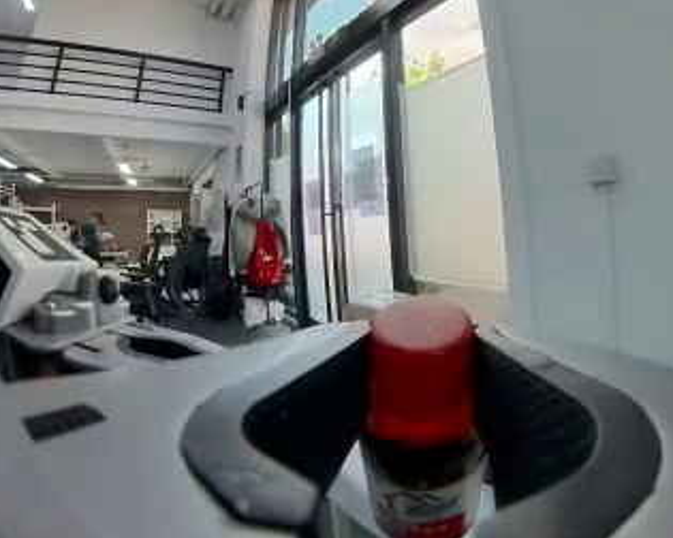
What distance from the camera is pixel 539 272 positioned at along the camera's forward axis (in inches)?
38.58

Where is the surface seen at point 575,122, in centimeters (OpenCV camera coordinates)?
(74.0, -43.2, 74.8)

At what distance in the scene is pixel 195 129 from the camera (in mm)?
4912

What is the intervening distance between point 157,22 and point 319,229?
479.5cm

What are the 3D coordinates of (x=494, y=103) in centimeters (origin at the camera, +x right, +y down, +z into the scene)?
(56.6, -59.6, 97.2)

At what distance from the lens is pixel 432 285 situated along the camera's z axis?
194.0cm

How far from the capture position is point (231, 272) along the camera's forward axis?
11.598 ft

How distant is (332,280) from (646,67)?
8.563ft

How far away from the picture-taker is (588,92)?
68.4cm

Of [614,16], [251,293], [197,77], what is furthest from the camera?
[197,77]

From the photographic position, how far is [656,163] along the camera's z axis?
0.571 metres

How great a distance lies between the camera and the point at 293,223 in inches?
135.76

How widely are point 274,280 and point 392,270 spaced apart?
4.474 ft

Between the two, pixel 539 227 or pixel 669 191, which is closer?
pixel 669 191

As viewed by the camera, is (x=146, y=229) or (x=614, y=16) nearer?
(x=614, y=16)

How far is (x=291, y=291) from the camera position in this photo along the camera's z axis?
3.706 metres

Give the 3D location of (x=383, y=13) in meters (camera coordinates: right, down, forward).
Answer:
(0.240, -1.782, 1.808)

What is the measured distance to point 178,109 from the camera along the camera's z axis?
469.0 centimetres

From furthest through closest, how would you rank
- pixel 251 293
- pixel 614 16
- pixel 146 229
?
pixel 146 229 > pixel 251 293 > pixel 614 16

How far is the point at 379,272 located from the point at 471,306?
820mm

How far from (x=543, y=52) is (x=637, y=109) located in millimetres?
400

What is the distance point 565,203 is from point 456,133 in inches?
36.14

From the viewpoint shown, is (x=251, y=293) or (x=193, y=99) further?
(x=193, y=99)
